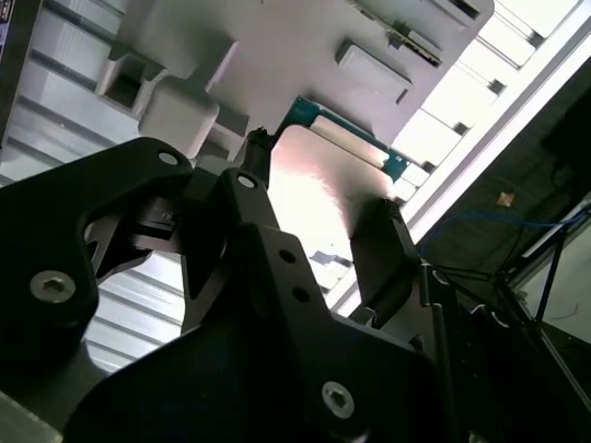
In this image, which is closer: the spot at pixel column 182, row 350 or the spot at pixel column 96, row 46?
The spot at pixel column 182, row 350
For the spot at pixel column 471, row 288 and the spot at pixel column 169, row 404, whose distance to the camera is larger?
The spot at pixel column 471, row 288
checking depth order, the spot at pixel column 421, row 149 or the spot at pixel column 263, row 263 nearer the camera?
The spot at pixel column 263, row 263
